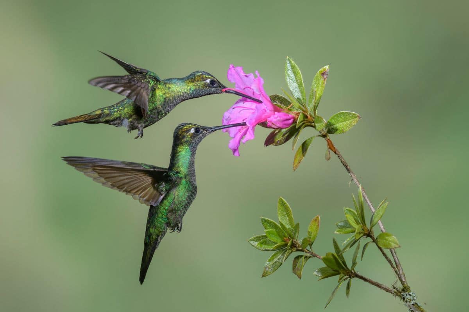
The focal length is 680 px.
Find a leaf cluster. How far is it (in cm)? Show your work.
Location: (306, 112)
Edge pixels: (291, 59), (298, 166)
Size in the image = √((298 - 291)² + (166 - 59)²) = 107 px
Physical size ≈ 6.5 cm
Depth = focal length · physical size / size in the image = 680 · 6.5 / 107 = 41.3 cm
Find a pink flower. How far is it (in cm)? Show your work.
Location: (251, 109)
Edge pixels: (241, 67), (253, 138)
Size in the image = √((253 - 241)² + (138 - 67)²) = 72 px
Physical size ≈ 4.4 cm
Depth = focal length · physical size / size in the image = 680 · 4.4 / 72 = 41.6 cm
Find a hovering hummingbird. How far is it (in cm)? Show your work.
Location: (147, 96)
Edge pixels: (52, 124), (262, 101)
Size in the image = √((262 - 52)² + (124 - 101)²) = 211 px
Physical size ≈ 12.7 cm
Depth = focal length · physical size / size in the image = 680 · 12.7 / 211 = 40.9 cm
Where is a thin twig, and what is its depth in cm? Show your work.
Location: (373, 210)
Edge pixels: (328, 137), (409, 289)
Size in the image = √((409 - 328)² + (289 - 137)²) = 172 px
Physical size ≈ 9.6 cm
Depth = focal length · physical size / size in the image = 680 · 9.6 / 172 = 38.0 cm
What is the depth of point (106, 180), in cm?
38.9
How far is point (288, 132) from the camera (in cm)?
42.0
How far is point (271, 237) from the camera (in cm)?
40.4
